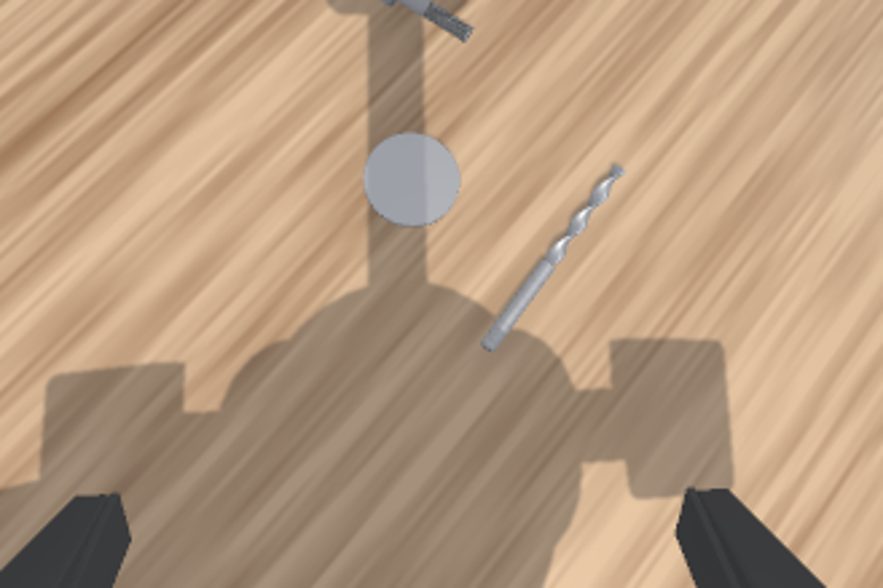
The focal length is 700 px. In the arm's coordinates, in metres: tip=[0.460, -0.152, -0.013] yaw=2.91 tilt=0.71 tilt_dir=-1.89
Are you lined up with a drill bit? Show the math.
Drill bit: pixel (548, 264)
Going straight down, the gripper lands at: (392, 485)
Error right in the image: about 0.040 m
Error up in the image: about 0.055 m
Image right, in the arm's axes = (cos(yaw), sin(yaw)) = (cos(2.91), sin(2.91)) = (-0.973, 0.230)
Image up, in the arm's axes = (-sin(yaw), cos(yaw)) = (-0.230, -0.973)
Move = error right * image right + error up * image up = 0.040 * (-0.973, 0.230) + 0.055 * (-0.230, -0.973) = (-0.052, -0.044) m
New position = tip + move = (0.460, -0.152) + (-0.052, -0.044) = (0.408, -0.196) m
Distance to move = sqrt((-0.052)^2 + (-0.044)^2) = 0.068 m
Lined up (within 0.02 m)? 0.068 >= 0.02, so no
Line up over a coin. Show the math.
Coin: pixel (411, 181)
Going straight down, the gripper lands at: (392, 485)
Error right in the image: about 0.005 m
Error up in the image: about 0.076 m
Image right, in the arm's axes = (cos(yaw), sin(yaw)) = (cos(2.91), sin(2.91)) = (-0.973, 0.230)
Image up, in the arm's axes = (-sin(yaw), cos(yaw)) = (-0.230, -0.973)
Move = error right * image right + error up * image up = 0.005 * (-0.973, 0.230) + 0.076 * (-0.230, -0.973) = (-0.022, -0.073) m
New position = tip + move = (0.460, -0.152) + (-0.022, -0.073) = (0.438, -0.225) m
Distance to move = sqrt((-0.022)^2 + (-0.073)^2) = 0.076 m
Lined up before the move (within 0.02 m)? 0.076 >= 0.02, so no
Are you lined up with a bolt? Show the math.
Bolt: pixel (422, 6)
Going straight down, the gripper lands at: (392, 485)
Error right in the image: about 0.007 m
Error up in the image: about 0.124 m
Image right, in the arm's axes = (cos(yaw), sin(yaw)) = (cos(2.91), sin(2.91)) = (-0.973, 0.230)
Image up, in the arm's axes = (-sin(yaw), cos(yaw)) = (-0.230, -0.973)
Move = error right * image right + error up * image up = 0.007 * (-0.973, 0.230) + 0.124 * (-0.230, -0.973) = (-0.035, -0.119) m
New position = tip + move = (0.460, -0.152) + (-0.035, -0.119) = (0.425, -0.271) m
Distance to move = sqrt((-0.035)^2 + (-0.119)^2) = 0.124 m
Lined up (within 0.02 m)? 0.124 >= 0.02, so no
